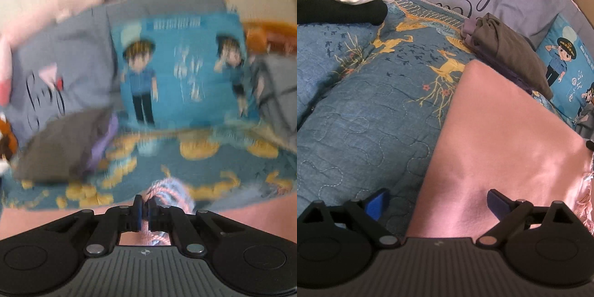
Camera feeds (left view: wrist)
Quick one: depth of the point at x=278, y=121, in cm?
Approximately 31.3 cm.
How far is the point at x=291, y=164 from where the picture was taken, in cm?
Approximately 25.4 cm.
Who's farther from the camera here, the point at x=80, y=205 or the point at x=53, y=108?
The point at x=53, y=108.
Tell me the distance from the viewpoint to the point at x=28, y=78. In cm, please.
Approximately 53.8 cm.
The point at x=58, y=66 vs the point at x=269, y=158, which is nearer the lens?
The point at x=269, y=158.
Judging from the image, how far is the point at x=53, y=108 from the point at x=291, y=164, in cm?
Approximately 77.0 cm.
